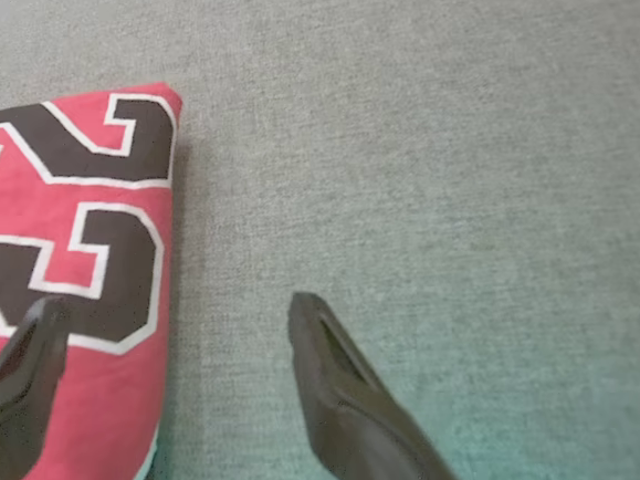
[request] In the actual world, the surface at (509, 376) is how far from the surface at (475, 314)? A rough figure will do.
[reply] 15 mm
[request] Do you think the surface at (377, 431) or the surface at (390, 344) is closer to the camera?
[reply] the surface at (377, 431)
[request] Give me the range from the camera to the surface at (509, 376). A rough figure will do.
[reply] 128 mm
